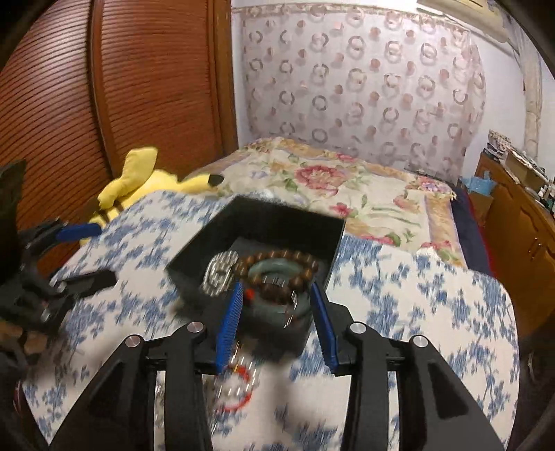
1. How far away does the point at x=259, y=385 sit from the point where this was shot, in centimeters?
14.1
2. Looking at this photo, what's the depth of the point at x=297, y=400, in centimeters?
12.9
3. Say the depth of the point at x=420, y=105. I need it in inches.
48.8
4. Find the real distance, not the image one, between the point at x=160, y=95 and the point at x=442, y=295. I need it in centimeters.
114.1
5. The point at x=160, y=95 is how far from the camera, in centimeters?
71.8
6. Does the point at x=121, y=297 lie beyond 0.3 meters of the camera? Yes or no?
No
